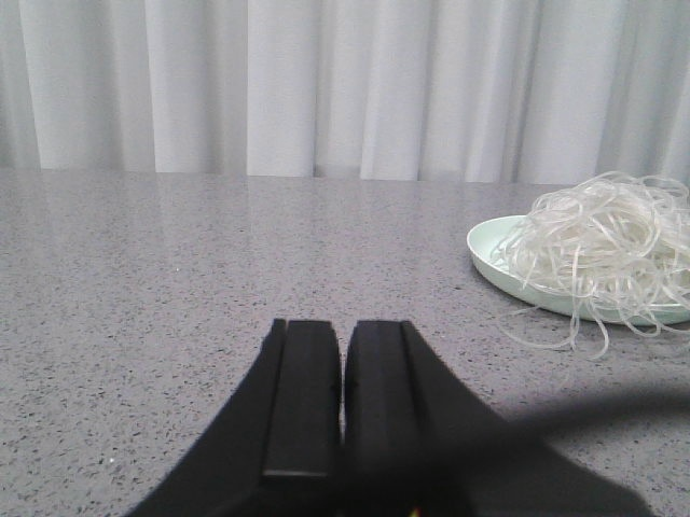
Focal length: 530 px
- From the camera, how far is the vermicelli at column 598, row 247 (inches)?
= 13.4
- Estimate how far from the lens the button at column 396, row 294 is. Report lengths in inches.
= Not in view
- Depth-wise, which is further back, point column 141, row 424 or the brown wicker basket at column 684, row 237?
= Can't see any brown wicker basket
